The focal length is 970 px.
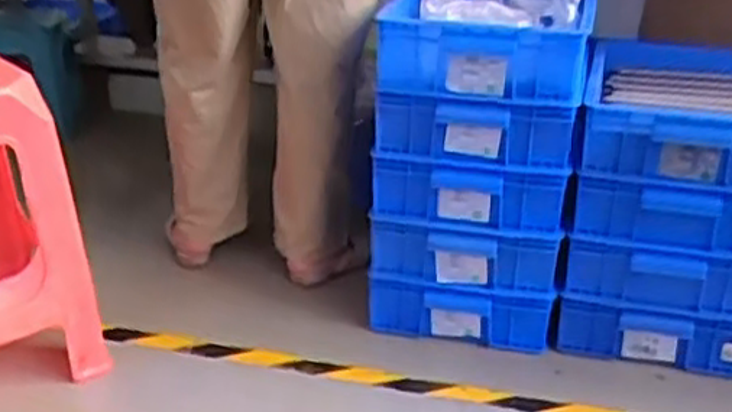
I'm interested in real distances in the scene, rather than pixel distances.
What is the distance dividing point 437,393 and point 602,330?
278 mm

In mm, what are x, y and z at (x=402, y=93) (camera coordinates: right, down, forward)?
(51, -157, 1379)

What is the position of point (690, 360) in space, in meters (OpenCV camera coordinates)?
(0.499, 0.239, 1.497)

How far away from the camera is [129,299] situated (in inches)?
59.64

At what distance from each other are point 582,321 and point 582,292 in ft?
0.15

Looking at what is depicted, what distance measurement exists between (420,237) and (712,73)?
542 millimetres

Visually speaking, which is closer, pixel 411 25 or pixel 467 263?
pixel 411 25

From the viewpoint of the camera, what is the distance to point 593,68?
5.127 feet

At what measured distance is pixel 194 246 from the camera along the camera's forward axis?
1711 mm

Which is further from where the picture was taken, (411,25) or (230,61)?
(230,61)

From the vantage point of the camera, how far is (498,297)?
149.3 cm

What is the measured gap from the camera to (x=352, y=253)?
1674mm

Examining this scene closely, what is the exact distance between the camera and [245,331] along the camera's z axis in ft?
5.07

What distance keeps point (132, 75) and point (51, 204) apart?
98.2 centimetres

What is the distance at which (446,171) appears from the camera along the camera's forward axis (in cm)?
141.1

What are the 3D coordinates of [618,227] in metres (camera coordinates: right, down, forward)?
(0.367, 0.032, 1.427)

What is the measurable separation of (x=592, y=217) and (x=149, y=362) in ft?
2.24

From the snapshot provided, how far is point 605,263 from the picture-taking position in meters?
1.45

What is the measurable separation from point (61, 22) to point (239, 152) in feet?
2.54

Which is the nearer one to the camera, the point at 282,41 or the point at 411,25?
the point at 411,25

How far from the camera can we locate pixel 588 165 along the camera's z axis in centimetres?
141.8
